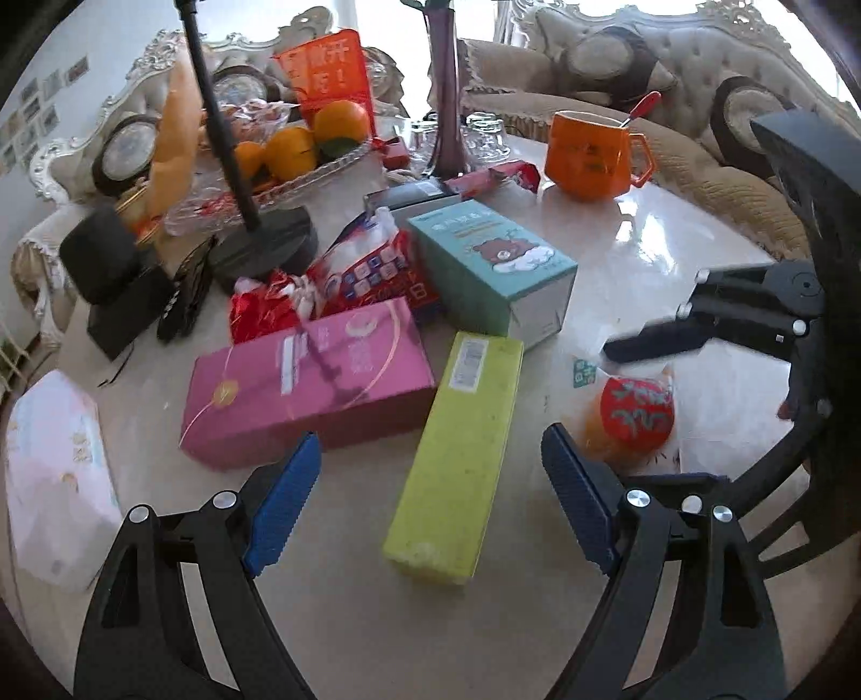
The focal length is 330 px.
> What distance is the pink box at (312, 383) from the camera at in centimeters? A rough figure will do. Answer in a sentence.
The camera is separated from the pink box at (312, 383) by 13 cm.
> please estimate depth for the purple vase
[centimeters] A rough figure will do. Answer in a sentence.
From the viewpoint of this photo, the purple vase is 27 cm away.
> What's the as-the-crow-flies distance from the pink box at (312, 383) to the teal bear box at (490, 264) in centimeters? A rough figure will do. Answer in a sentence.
The real-world distance between the pink box at (312, 383) and the teal bear box at (490, 264) is approximately 9 cm.
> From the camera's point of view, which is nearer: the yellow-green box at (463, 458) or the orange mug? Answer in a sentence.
Between the yellow-green box at (463, 458) and the orange mug, the one that comes first in depth is the yellow-green box.
